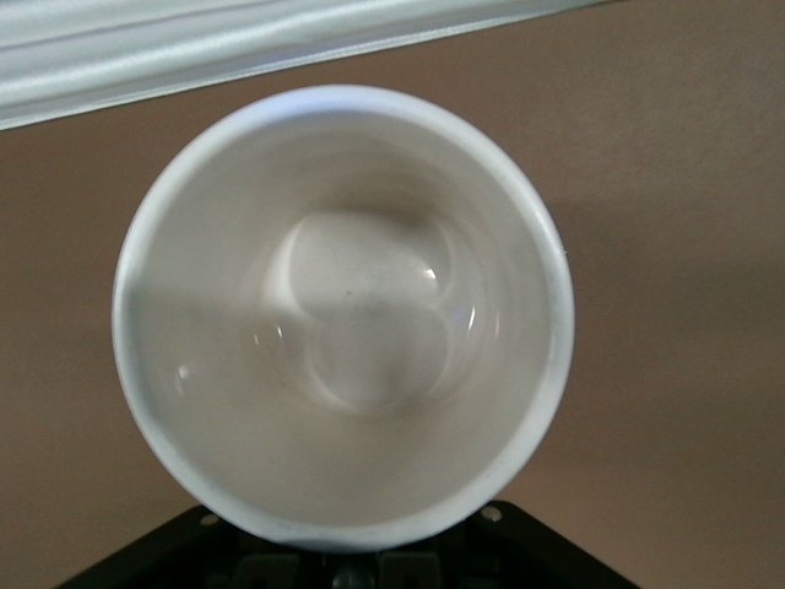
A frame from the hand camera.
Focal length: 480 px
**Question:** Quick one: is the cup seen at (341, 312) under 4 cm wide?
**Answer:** no

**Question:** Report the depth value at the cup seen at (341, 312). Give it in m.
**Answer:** It's roughly 0.18 m from the lens.

